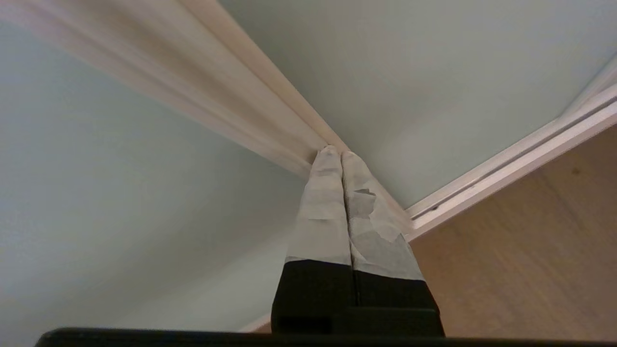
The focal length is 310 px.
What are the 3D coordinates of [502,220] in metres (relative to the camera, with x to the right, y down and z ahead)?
(0.460, 0.112, 0.738)

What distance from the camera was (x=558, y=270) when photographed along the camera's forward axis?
66.4 centimetres

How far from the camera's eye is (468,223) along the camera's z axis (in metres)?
0.761

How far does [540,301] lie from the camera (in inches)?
25.92

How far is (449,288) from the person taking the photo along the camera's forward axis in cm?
72.5

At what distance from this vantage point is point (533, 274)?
0.678 metres

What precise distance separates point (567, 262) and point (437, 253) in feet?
0.868

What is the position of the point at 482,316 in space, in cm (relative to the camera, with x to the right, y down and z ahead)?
(38.1, 31.7, 68.2)

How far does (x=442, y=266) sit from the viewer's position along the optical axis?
747 mm

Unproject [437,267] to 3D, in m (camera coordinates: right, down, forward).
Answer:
(0.306, 0.228, 0.749)

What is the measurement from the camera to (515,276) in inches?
27.10

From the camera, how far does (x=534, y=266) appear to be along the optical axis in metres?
0.683

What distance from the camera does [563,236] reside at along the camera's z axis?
2.241ft
